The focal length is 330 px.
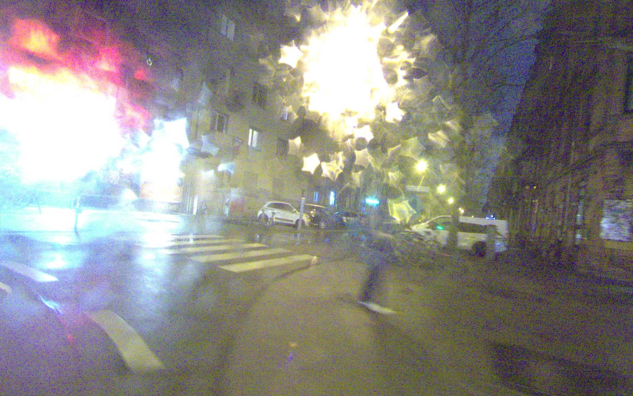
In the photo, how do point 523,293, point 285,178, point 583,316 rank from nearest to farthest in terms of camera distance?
point 583,316
point 523,293
point 285,178

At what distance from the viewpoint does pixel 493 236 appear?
1329 centimetres

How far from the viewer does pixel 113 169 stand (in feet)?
51.9

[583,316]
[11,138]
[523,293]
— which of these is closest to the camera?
[583,316]

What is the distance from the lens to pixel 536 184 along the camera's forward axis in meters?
24.5

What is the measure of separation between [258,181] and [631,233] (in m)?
21.9

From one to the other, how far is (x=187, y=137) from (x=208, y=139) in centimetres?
234

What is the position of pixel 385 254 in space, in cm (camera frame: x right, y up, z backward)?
(106, -72, -509)

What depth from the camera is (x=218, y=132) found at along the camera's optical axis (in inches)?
811

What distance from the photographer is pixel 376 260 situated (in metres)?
4.96

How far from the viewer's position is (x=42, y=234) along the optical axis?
805cm

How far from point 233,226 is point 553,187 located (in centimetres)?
1831

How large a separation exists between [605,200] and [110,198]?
68.6 ft

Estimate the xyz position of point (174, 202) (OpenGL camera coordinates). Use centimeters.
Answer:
(-818, 26, -1862)

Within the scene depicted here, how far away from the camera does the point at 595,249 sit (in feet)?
39.0

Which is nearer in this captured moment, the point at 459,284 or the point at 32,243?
the point at 459,284

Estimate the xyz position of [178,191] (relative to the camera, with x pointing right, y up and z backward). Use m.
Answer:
(-8.26, 0.88, -19.32)

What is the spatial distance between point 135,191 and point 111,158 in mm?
1945

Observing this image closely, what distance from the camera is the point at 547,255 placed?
18.4 metres

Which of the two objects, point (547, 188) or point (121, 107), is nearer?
point (121, 107)

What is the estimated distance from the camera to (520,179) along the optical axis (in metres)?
34.1

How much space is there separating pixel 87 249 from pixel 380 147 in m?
48.4
